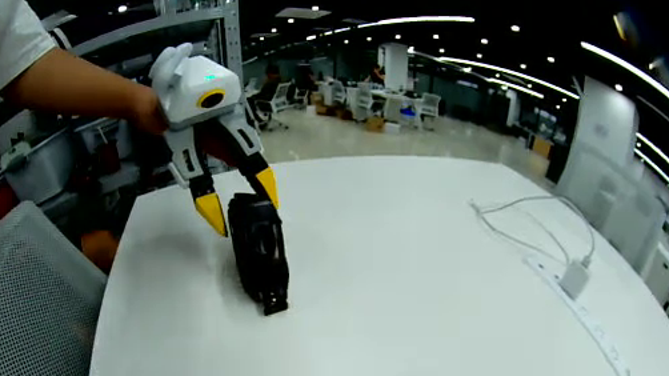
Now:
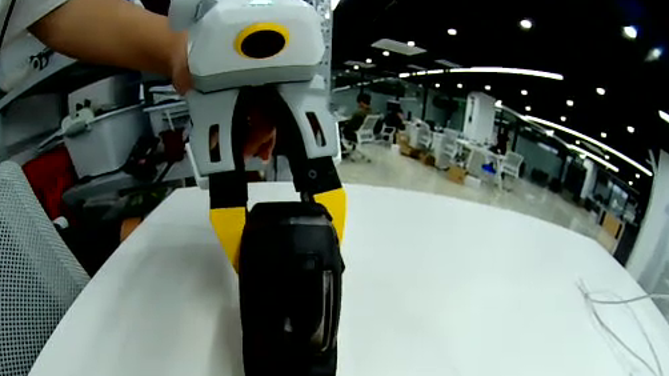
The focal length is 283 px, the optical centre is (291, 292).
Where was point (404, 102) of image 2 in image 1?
[314, 62]
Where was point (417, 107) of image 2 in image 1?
[328, 65]
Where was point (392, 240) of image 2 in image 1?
[310, 200]
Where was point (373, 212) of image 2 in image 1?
[294, 183]
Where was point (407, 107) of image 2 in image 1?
[317, 67]
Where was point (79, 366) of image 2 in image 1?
[132, 324]
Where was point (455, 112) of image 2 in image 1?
[366, 64]
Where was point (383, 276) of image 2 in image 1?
[306, 225]
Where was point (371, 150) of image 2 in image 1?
[286, 115]
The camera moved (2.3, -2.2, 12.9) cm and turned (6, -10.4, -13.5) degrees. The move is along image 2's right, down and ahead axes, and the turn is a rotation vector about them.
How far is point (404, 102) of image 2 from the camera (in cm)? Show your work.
Same point in image 1: (314, 62)
Lens distortion: too large to triangulate
Depth ≈ 404.1 cm
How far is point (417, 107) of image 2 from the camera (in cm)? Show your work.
Same point in image 1: (328, 65)
Lens distortion: too large to triangulate
Depth ≈ 403.6 cm
